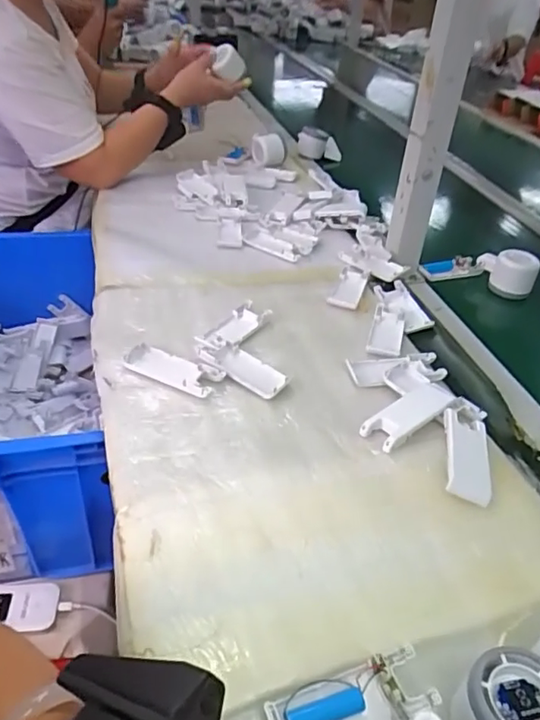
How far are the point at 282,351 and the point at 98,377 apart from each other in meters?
0.20

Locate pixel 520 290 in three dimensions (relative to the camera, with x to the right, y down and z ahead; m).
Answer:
(0.354, -0.098, 0.796)

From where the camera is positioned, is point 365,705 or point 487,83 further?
point 487,83

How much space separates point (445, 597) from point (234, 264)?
540 millimetres

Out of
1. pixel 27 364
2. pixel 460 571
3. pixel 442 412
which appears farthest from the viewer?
pixel 27 364

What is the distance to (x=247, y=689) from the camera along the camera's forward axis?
35.2cm

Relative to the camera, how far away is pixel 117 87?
118.3cm

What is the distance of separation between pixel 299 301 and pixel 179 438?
291 millimetres

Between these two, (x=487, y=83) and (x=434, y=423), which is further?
(x=487, y=83)

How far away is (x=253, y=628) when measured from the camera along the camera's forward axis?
0.38 m

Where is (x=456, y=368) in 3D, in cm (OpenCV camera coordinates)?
(20.8, 1.0, 63.1)

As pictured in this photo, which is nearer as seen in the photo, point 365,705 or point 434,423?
point 365,705

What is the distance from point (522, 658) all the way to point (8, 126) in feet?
3.26

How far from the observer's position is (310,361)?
2.048 feet

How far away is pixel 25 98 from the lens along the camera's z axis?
2.896 ft

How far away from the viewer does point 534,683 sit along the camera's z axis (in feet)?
1.08

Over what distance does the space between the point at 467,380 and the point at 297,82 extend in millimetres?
2027

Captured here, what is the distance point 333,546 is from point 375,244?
54.3cm

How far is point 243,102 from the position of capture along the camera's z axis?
4.710ft

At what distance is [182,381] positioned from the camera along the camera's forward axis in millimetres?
575

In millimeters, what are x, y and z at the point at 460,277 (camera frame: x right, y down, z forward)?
(287, -125, 849)

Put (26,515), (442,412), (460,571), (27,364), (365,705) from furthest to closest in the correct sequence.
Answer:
1. (27,364)
2. (26,515)
3. (442,412)
4. (460,571)
5. (365,705)

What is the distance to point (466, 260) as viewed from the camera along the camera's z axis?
33.68 inches
